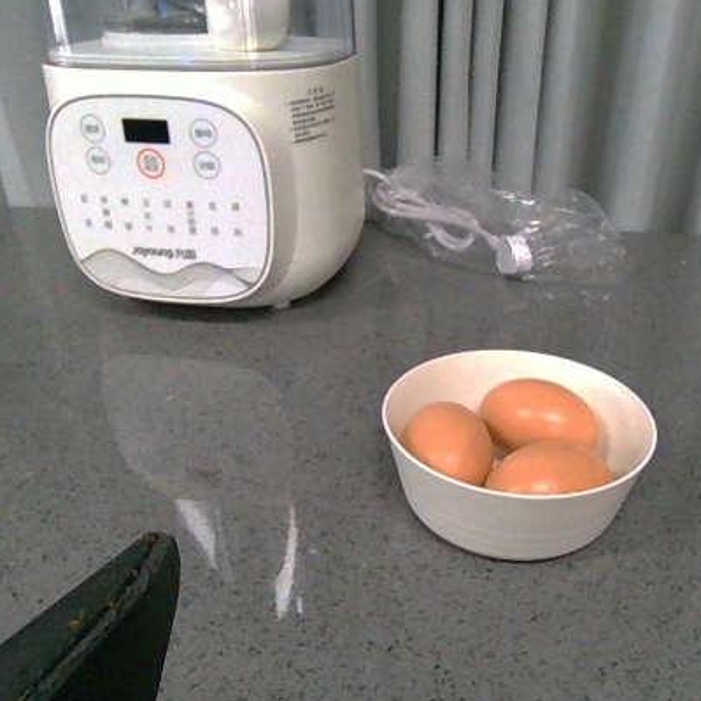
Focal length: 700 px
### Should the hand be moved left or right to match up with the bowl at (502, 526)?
right

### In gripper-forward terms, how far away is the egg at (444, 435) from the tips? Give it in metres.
0.178

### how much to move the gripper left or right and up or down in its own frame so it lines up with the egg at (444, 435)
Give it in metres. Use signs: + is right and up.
(0.014, -0.097)

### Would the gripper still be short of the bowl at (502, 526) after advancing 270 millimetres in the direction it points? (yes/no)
No

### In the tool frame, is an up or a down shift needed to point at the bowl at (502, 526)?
down

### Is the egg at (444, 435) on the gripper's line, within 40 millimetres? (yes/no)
No

